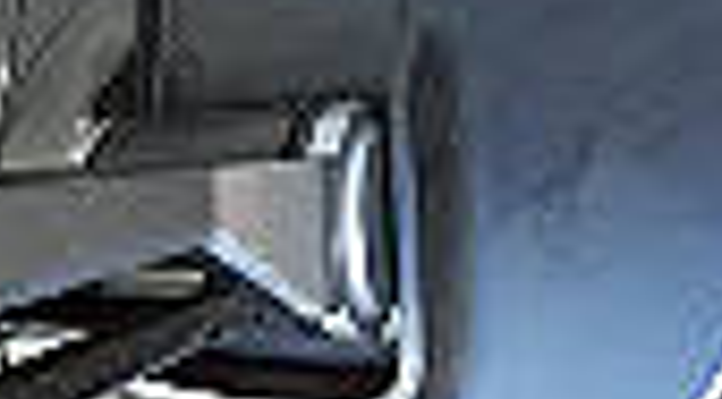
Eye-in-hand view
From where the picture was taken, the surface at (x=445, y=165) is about 0.44 metres away.
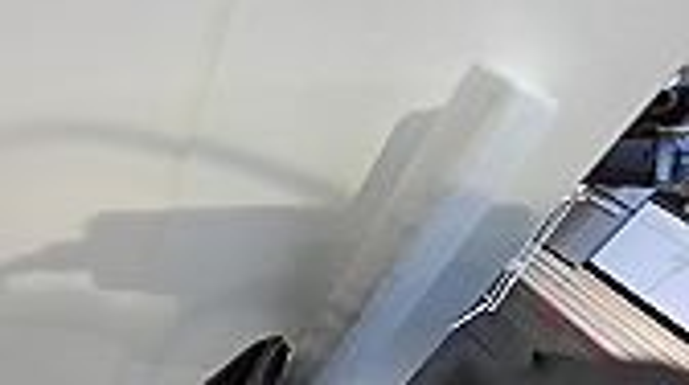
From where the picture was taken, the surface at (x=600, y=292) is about 3.22 metres away.
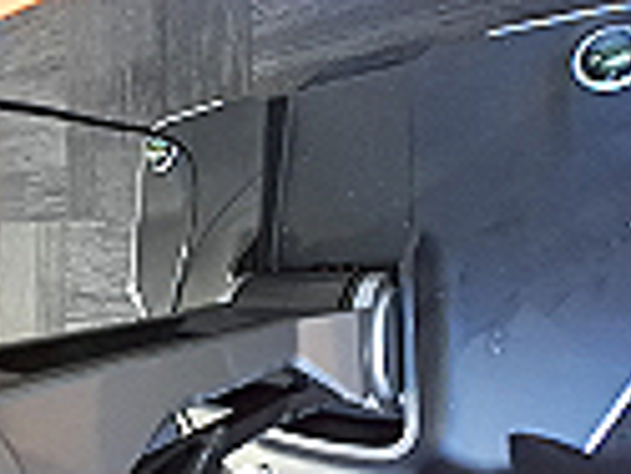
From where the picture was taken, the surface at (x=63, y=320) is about 1.17 metres away.
